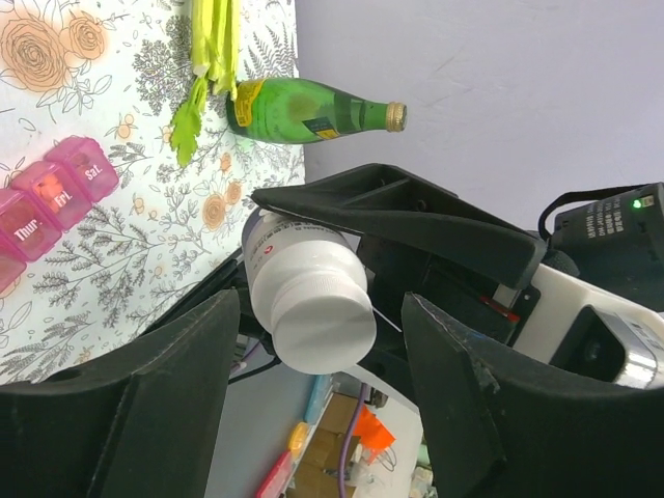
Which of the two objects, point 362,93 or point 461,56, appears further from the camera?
point 362,93

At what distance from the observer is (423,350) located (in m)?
0.120

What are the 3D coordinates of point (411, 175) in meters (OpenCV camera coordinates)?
(0.045, -0.039, 0.209)

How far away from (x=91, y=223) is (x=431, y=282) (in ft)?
0.835

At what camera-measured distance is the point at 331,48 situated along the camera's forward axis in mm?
573

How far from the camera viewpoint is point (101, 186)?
0.929 ft

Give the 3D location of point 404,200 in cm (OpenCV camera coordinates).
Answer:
(4.1, -2.7, 20.8)

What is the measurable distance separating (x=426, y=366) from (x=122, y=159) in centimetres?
30.2

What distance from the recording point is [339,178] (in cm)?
20.6

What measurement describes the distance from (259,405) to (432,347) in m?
0.590

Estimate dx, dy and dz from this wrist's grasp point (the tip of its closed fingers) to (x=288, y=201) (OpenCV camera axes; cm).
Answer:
(-1.4, -4.0, 3.1)

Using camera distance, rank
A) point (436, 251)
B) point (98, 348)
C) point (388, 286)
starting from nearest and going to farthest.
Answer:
1. point (436, 251)
2. point (388, 286)
3. point (98, 348)

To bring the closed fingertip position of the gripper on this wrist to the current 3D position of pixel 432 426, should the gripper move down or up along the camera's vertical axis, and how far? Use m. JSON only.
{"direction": "down", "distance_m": 0.030}

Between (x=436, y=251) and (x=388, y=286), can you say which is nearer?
(x=436, y=251)

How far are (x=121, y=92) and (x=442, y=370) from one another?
1.050ft

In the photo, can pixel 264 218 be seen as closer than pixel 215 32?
Yes

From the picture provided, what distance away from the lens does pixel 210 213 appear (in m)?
0.440

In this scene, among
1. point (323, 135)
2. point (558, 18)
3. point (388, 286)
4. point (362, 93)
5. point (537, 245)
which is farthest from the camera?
point (362, 93)

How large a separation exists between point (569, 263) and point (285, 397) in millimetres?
613

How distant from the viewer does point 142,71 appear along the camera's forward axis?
32.6 centimetres

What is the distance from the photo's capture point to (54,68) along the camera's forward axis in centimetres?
26.1

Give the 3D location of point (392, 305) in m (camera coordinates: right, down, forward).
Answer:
(0.039, 0.030, 0.230)

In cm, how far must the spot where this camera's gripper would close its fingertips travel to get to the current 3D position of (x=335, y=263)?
1.9

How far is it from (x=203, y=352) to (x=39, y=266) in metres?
0.233

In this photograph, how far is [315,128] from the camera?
40.7 cm

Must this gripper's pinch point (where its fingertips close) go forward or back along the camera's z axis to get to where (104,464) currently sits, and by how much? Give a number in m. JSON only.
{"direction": "back", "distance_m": 0.085}

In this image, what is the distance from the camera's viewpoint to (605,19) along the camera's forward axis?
45.1 centimetres
